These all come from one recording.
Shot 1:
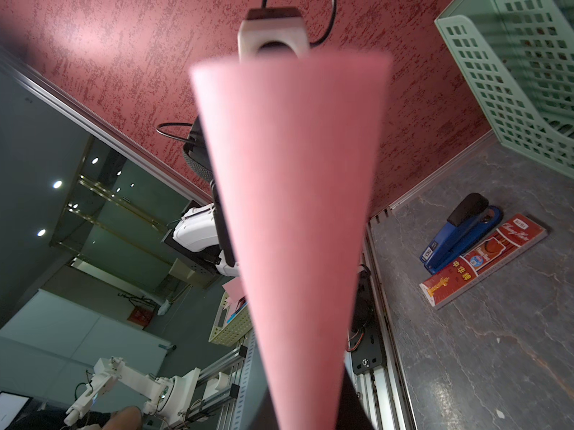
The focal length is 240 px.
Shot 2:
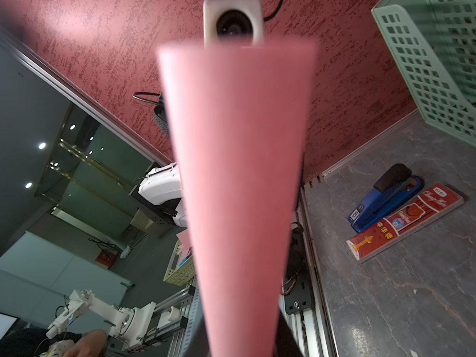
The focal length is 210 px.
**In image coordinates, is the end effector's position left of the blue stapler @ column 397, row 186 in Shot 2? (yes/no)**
Yes

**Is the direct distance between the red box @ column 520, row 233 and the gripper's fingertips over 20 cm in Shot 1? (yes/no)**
Yes

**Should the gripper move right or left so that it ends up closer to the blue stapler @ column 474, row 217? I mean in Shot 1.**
right

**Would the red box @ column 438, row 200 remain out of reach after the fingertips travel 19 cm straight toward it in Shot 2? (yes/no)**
Yes

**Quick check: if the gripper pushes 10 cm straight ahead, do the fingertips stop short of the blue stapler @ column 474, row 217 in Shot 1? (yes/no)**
Yes

